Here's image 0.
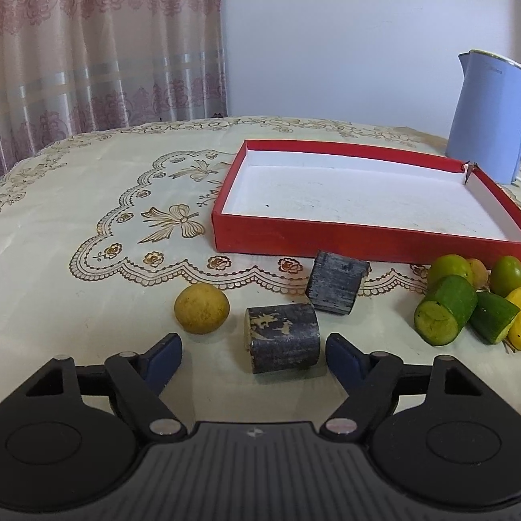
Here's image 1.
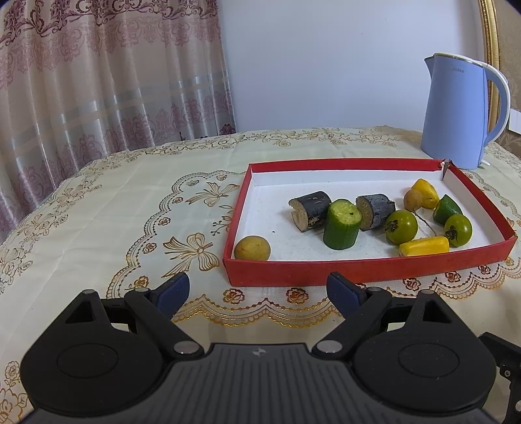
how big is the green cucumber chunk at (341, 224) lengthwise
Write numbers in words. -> five centimetres
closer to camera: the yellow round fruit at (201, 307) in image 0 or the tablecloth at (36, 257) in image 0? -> the yellow round fruit
